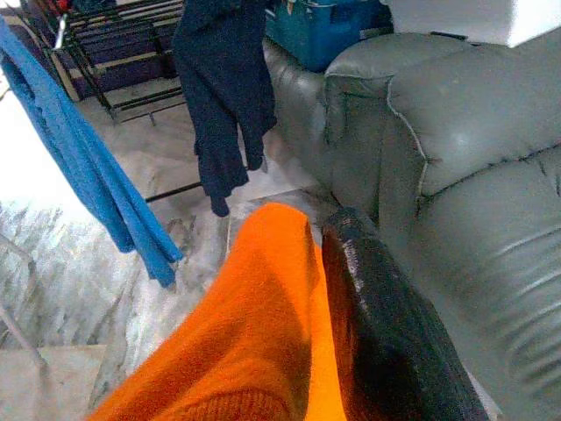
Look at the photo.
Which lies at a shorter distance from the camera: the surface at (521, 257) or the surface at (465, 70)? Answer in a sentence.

The surface at (521, 257) and the surface at (465, 70) differ in depth, and the closer of them is the surface at (521, 257).

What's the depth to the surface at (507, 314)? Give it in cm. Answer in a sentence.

The surface at (507, 314) has a depth from the camera of 54.2 cm.

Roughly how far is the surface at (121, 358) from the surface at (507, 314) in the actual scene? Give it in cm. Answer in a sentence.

Going straight from the surface at (121, 358) to the surface at (507, 314) covers 87.6 cm.

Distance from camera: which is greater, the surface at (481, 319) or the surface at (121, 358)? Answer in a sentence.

For the surface at (481, 319) versus the surface at (121, 358), the deeper object is the surface at (121, 358).

